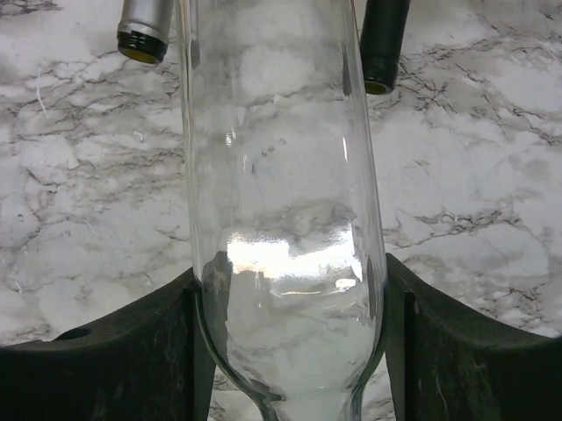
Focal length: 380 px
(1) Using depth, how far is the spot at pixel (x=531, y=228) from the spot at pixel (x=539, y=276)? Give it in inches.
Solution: 1.9 inches
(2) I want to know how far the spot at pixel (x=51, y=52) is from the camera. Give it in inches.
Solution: 12.7 inches
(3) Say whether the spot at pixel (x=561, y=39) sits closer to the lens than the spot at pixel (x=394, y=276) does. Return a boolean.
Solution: False
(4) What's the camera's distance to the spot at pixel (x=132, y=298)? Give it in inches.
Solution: 13.1 inches
